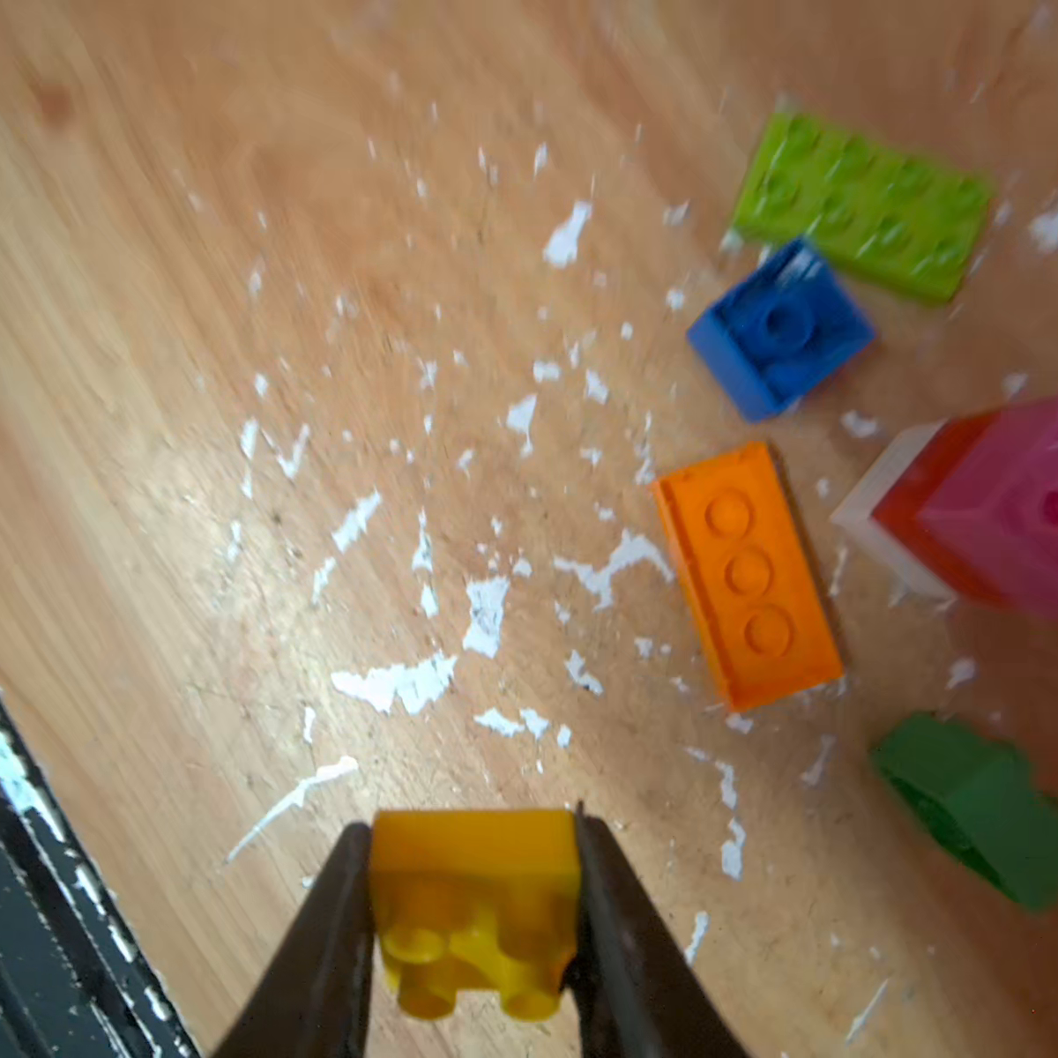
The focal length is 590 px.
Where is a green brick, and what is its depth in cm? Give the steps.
Pixel: (890, 211)
Opposite edges: (751, 166), (972, 246)
Apparent span = √((972 - 751)² + (246 - 166)²) = 235 px
True span ≈ 6.4 cm
Depth = focal length · true span / apparent span = 590 · 6.4 / 235 = 16.1 cm
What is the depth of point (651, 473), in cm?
17.9
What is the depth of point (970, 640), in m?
0.172
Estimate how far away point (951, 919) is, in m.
0.170
